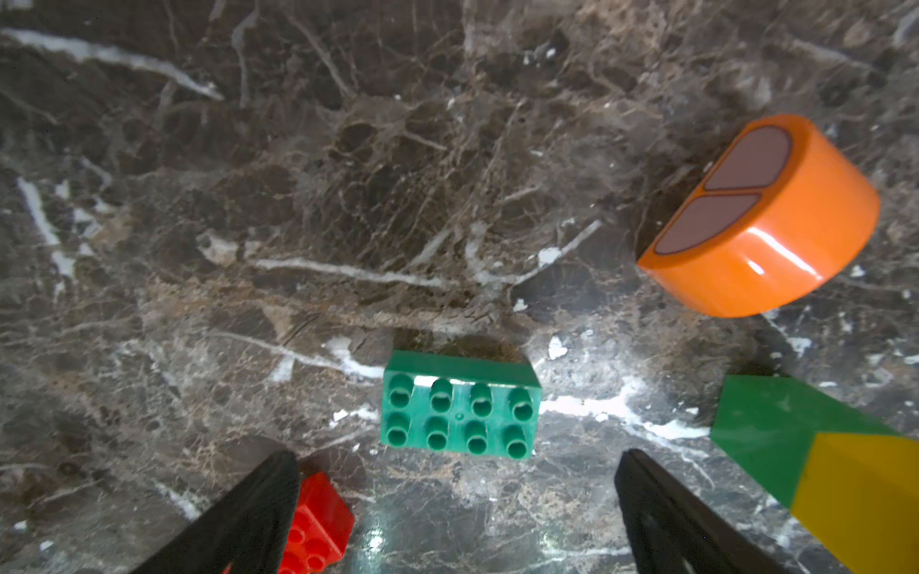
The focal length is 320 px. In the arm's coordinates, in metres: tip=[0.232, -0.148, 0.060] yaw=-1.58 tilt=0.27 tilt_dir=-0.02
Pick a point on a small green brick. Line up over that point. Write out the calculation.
Small green brick: at (457, 405)
Where the gripper would land: (455, 404)
Gap right in the image ≈ 0.001 m
Gap up in the image ≈ -0.001 m
Image right, in the arm's axes = (cos(yaw), sin(yaw)) = (cos(-1.58), sin(-1.58)) = (-0.009, -1.000)
Image up, in the arm's axes = (-sin(yaw), cos(yaw)) = (1.000, -0.009)
Move = gap right * image right + gap up * image up = 0.001 * (-0.009, -1.000) + (-0.001) * (1.000, -0.009) = (-0.001, -0.001) m
Target = tip + move = (0.232, -0.148) + (-0.001, -0.001) = (0.231, -0.149) m
Length of the move = sqrt((-0.001)^2 + (-0.001)^2) = 0.001 m
Lined up before moving (within 0.02 m)? 0.001 < 0.02, so yes
